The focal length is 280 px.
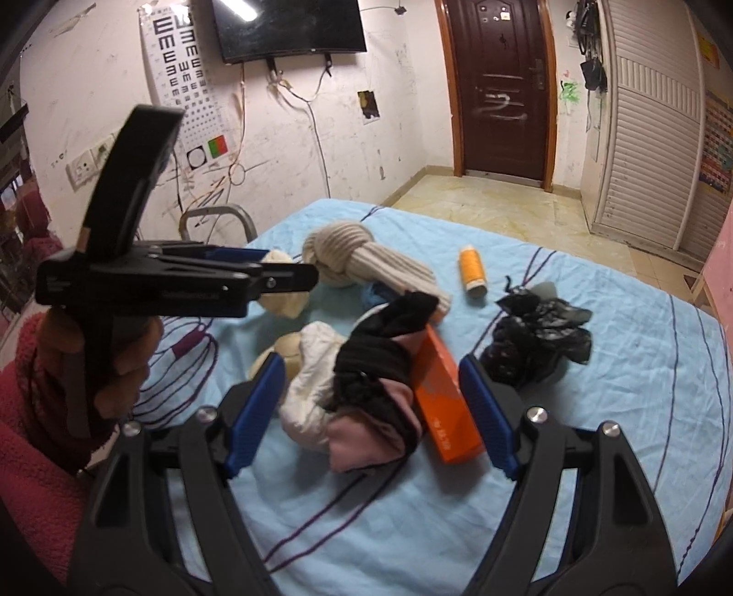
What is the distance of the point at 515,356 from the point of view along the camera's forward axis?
0.140 meters

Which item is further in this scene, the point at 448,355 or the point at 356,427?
the point at 448,355

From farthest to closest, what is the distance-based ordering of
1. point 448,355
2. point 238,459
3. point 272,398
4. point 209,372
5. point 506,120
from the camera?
point 506,120, point 209,372, point 448,355, point 272,398, point 238,459

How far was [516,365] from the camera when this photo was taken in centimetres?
13.9

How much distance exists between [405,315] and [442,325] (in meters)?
0.065

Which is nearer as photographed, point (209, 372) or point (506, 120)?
point (209, 372)

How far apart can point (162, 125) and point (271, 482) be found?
198 millimetres

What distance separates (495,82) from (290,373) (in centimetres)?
250.2

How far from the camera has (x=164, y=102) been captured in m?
0.565

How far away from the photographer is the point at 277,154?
106.8cm

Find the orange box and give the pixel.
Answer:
[440, 404]

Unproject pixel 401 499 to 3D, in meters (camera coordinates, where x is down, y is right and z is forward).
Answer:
(0.109, 0.016, 0.115)

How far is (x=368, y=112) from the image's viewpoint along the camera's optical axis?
1.522 meters

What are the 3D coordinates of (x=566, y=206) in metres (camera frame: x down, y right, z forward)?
(-0.651, 1.530, 1.752)

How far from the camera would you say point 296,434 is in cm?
12.1

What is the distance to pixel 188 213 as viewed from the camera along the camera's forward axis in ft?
1.963

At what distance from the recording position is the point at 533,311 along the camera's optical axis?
146mm

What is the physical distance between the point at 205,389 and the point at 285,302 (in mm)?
97
